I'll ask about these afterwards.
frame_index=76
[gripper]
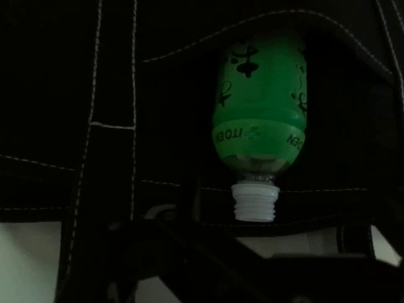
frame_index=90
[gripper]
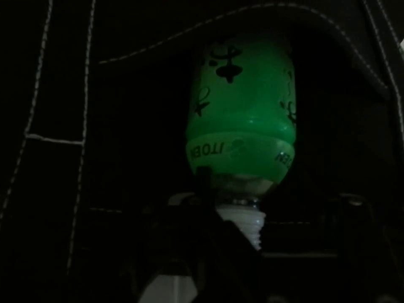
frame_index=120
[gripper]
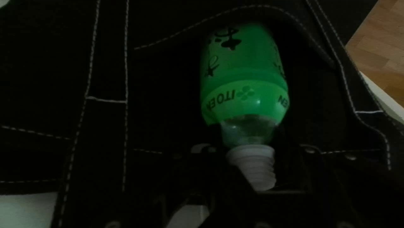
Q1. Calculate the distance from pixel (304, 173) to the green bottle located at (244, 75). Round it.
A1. 8 cm.

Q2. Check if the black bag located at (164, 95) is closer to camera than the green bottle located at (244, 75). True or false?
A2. False.

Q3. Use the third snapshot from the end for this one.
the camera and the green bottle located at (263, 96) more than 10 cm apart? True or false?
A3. True.

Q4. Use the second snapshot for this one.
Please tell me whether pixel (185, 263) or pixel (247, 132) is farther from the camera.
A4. Pixel (247, 132).

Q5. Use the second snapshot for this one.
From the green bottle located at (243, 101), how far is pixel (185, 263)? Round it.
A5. 8 cm.

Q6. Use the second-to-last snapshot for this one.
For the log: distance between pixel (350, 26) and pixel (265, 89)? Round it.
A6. 7 cm.

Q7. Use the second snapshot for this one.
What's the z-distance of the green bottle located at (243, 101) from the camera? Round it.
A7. 15 cm.

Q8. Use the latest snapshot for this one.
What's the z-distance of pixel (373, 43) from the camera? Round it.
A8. 101 cm.

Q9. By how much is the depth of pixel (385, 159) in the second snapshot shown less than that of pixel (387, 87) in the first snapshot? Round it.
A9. 3 cm.

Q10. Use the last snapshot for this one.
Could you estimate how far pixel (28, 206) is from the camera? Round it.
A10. 18 cm.

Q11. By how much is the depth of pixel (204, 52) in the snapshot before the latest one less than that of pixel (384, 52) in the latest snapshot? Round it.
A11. 87 cm.

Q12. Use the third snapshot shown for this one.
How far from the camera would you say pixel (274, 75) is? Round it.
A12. 16 cm.

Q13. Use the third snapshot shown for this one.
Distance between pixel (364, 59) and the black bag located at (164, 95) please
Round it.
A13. 119 cm.

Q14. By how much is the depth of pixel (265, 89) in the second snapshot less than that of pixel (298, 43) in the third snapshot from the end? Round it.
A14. 5 cm.

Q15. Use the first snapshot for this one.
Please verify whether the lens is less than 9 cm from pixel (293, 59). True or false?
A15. False.

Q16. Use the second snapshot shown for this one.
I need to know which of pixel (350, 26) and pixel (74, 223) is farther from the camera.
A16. Pixel (350, 26).

